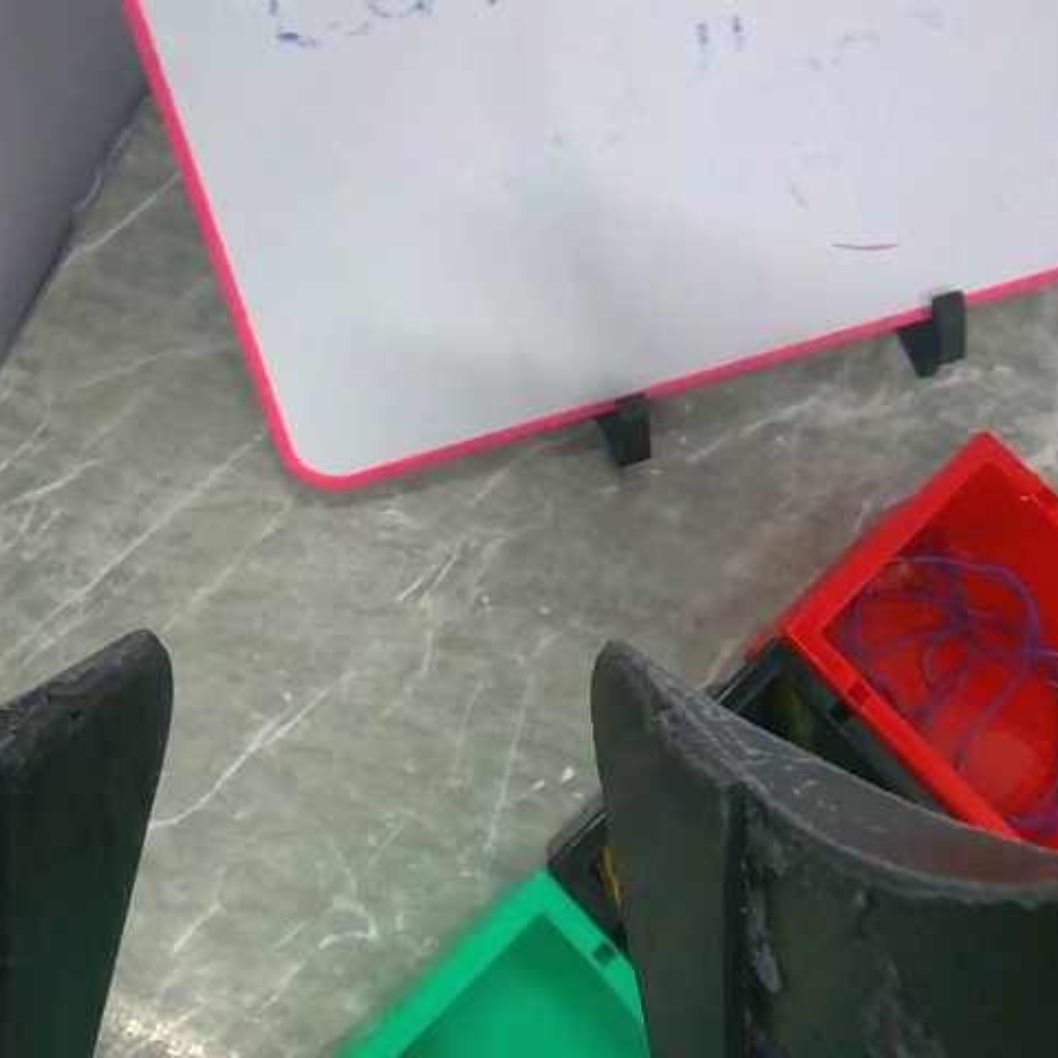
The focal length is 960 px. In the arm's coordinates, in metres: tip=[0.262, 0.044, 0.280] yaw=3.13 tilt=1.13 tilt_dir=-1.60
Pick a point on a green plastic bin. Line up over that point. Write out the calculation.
Green plastic bin: pixel (521, 990)
Spot straight below the gripper: (375, 725)
Error right in the image ~ 0.062 m
Error up in the image ~ -0.106 m
Image right, in the arm's axes = (cos(yaw), sin(yaw)) = (cos(3.13), sin(3.13)) = (-1.000, 0.012)
Image up, in the arm's axes = (-sin(yaw), cos(yaw)) = (-0.012, -1.000)
Move = error right * image right + error up * image up = 0.062 * (-1.000, 0.012) + (-0.106) * (-0.012, -1.000) = (-0.061, 0.107) m
Target = tip + move = (0.262, 0.044) + (-0.061, 0.107) = (0.201, 0.151) m
Length of the move = sqrt((-0.061)**2 + 0.107**2) = 0.123 m
Lined up to begin with (within 0.02 m)? 0.123 >= 0.02, so no
